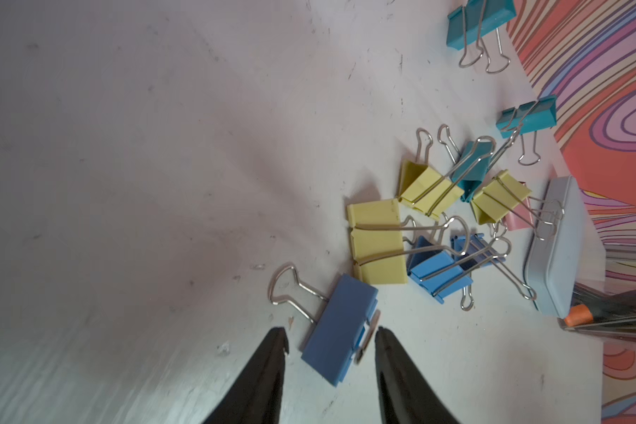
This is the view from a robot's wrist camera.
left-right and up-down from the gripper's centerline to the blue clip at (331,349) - 0.1 inches right, 1.3 inches down
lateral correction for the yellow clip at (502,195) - 6.9 inches right
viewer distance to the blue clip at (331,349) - 5.0 inches
